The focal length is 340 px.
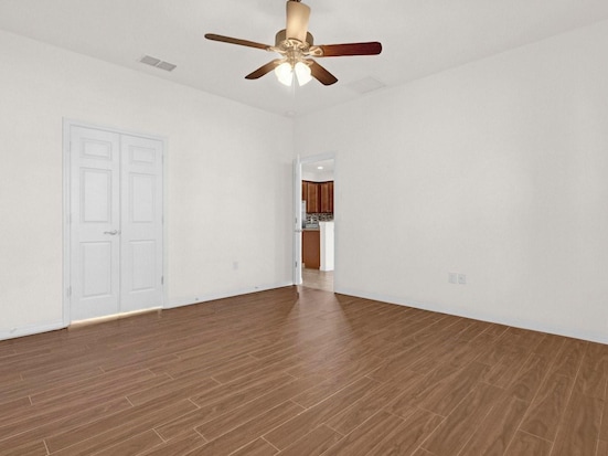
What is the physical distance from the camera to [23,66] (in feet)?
11.8

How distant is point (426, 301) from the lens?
4419 mm

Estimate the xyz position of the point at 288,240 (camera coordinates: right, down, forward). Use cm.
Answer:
(-28, 22, 621)

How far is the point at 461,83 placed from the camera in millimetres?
4073

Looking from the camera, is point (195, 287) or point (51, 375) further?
point (195, 287)

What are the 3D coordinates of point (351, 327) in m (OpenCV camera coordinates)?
(0.53, 1.09, 3.69)

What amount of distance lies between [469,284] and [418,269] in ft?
2.23

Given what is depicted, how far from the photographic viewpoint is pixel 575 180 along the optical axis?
3.26 meters

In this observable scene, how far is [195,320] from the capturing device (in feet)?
13.4

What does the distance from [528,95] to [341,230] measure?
303 cm

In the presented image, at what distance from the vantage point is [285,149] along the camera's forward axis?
6.13m

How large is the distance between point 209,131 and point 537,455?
16.5ft

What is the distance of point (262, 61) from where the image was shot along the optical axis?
406cm

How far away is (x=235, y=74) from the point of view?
4.43 m

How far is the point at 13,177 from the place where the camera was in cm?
355

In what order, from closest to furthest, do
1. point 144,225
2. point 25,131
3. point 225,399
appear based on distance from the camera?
point 225,399 < point 25,131 < point 144,225

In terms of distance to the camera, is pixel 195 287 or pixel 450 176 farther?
pixel 195 287

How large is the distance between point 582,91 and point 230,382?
418 cm

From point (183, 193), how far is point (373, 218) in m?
2.78

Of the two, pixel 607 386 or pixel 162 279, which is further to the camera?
pixel 162 279

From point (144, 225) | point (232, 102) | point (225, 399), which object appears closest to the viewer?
point (225, 399)

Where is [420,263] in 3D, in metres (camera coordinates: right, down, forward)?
(1.59, 0.48, 4.49)

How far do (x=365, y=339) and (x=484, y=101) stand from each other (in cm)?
307
